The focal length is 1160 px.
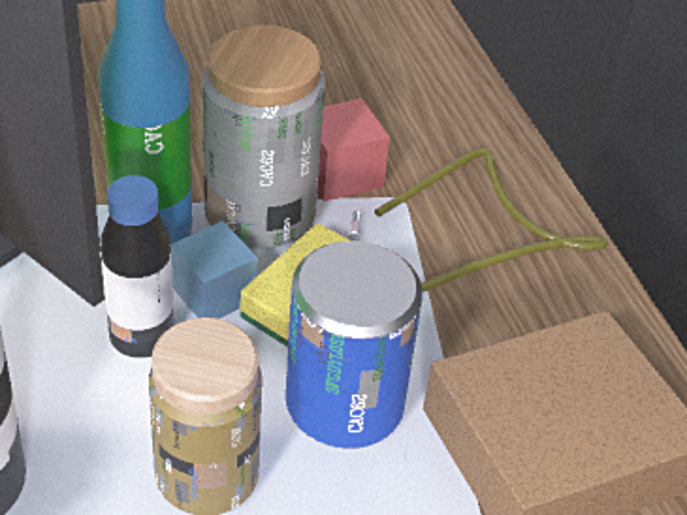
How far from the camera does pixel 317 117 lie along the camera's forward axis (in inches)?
30.30

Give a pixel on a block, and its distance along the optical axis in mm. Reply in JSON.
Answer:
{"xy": [211, 271], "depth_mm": 757}

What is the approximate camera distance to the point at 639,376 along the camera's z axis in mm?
719

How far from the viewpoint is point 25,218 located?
613 mm

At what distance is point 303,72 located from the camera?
74.6 cm

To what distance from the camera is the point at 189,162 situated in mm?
794

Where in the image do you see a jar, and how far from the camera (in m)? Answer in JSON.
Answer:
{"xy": [262, 134], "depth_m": 0.751}

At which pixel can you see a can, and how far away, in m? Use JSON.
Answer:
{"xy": [351, 343], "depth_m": 0.647}

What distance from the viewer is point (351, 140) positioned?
0.85 meters

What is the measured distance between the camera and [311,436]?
0.72 m

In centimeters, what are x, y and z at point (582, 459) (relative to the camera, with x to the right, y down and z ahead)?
(13.0, 11.0, 67.4)

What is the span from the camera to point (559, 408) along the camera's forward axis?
0.70 meters

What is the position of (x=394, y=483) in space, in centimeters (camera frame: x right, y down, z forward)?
(2.9, 13.2, 70.7)
